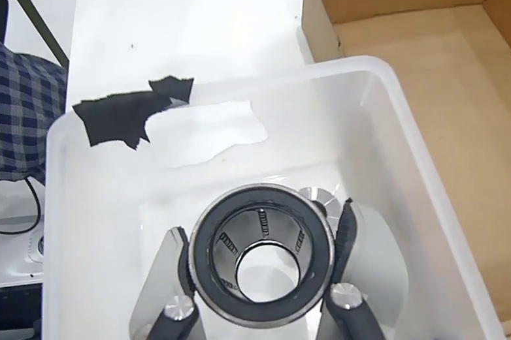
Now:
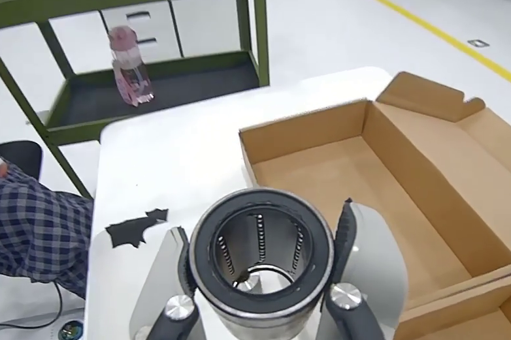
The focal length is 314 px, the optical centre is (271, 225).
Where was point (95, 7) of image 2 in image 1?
out of view
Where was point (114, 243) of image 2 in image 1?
[92, 138]
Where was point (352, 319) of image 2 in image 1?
on the gripper
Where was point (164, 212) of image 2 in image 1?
[184, 84]
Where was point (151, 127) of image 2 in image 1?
out of view
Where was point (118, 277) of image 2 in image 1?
[104, 193]
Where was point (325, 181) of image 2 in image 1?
[425, 69]
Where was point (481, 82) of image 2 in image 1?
out of view
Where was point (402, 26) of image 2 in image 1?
out of view
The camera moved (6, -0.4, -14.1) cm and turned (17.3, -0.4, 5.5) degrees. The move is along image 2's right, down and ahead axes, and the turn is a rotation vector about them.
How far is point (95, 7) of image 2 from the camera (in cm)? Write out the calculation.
In image 1: out of view, so can't triangulate
Depth by eye ≈ 64.6 cm
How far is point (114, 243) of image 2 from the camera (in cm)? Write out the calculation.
In image 1: (92, 138)
Lens distortion: small
With the camera's turn undone = (92, 138) rotated by (-17.3, 0.4, -5.5) degrees = (97, 252)
Shift in x = 97 - 114 = -17 px
Pixels from centre = 97 - 271 = -174 px
Depth = (focal length * move right - pixels from centre * move ahead) / shift = (314 * 6 - (-174) * (-14.1)) / (-17) = (1884 - 2453.4) / (-17) = -569.4 / (-17) = 33.5 cm
